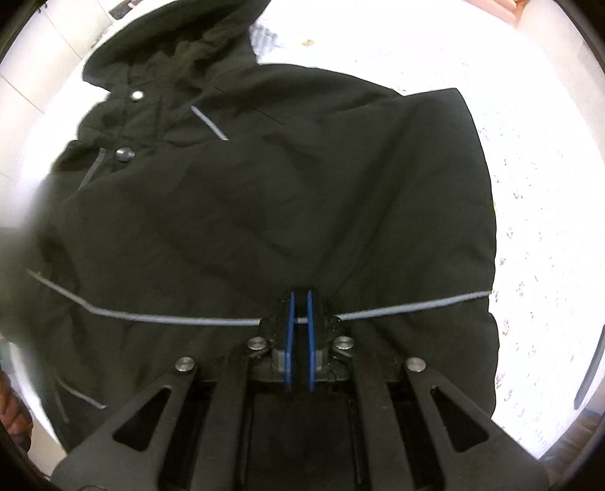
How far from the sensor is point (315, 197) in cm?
13.2

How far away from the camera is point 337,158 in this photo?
0.433 feet

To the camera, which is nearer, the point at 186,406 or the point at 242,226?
the point at 186,406

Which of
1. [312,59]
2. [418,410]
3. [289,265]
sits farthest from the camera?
[312,59]

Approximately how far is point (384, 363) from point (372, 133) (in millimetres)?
132

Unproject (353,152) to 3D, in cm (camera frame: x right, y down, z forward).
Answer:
(3.2, -5.7, 13.2)

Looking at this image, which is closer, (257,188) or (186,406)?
(186,406)

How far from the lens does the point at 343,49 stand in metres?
0.208

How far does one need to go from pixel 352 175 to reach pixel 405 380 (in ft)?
0.363

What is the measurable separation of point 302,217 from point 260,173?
3.7 centimetres

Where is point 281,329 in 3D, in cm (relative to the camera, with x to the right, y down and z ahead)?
(-0.8, 3.6, 9.3)

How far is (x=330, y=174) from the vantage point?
0.433 feet

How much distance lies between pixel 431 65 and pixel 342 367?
34.3cm

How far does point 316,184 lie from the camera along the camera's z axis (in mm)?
133

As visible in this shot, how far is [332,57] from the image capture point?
0.204m

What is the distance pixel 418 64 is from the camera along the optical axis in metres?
0.199

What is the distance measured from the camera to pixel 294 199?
0.434ft
